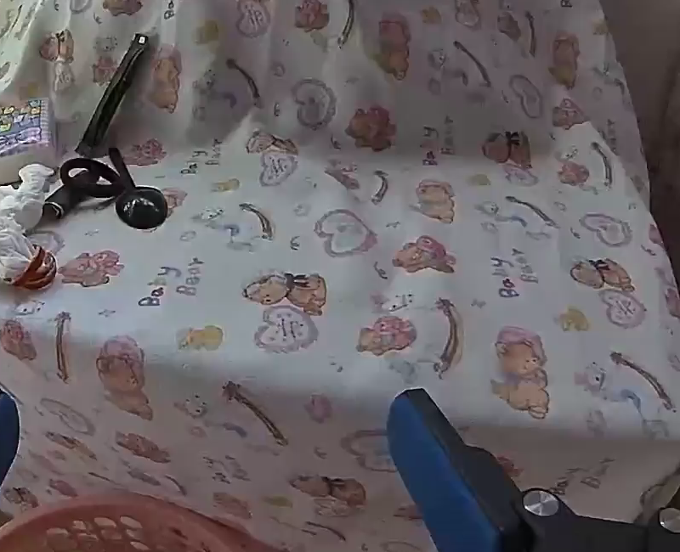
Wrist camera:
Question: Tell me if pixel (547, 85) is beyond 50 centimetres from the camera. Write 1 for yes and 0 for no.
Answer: 0

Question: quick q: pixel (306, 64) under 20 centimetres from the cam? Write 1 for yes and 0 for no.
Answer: 0

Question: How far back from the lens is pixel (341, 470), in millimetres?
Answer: About 218 millimetres

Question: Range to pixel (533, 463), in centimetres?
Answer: About 19.3 centimetres

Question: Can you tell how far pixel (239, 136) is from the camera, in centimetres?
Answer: About 34.1 centimetres

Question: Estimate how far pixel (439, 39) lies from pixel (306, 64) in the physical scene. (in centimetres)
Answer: About 9.7 centimetres

